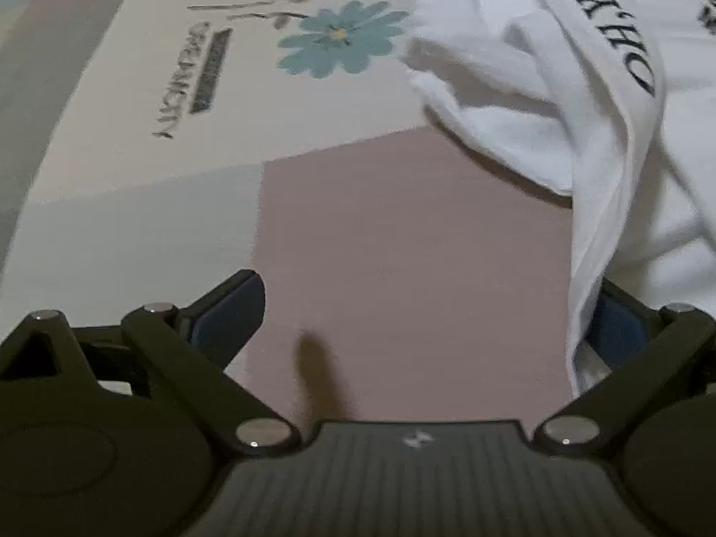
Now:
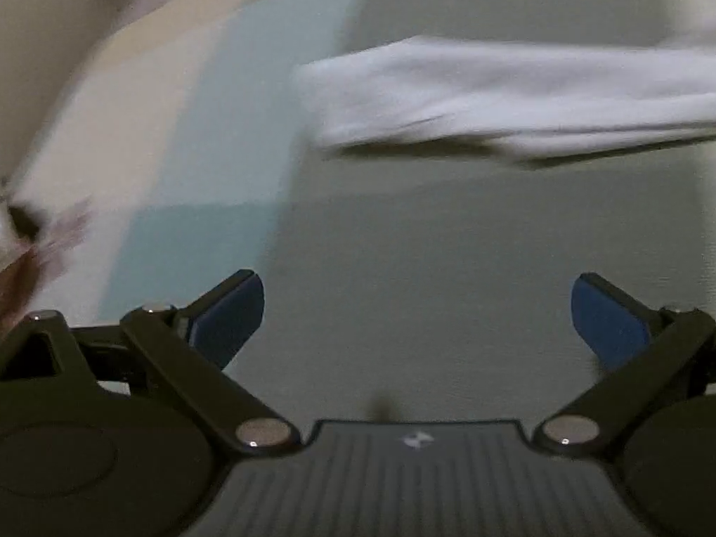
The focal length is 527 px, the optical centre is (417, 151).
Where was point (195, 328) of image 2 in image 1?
on the gripper
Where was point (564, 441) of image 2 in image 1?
on the gripper
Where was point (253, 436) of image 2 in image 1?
on the gripper
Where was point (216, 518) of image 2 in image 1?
on the gripper
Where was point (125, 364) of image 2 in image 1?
on the gripper
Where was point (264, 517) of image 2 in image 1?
on the gripper
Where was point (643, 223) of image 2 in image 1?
out of view
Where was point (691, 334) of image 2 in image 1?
on the gripper
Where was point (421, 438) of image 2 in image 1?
on the gripper
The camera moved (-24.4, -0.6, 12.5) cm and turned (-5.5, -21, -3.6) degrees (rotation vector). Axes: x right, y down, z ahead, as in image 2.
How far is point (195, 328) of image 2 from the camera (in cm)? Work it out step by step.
Same point in image 1: it moves with the camera, so can't triangulate
Estimated depth: about 9.8 cm
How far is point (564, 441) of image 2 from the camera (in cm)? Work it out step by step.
Same point in image 1: it moves with the camera, so can't triangulate
Estimated depth: about 5.6 cm
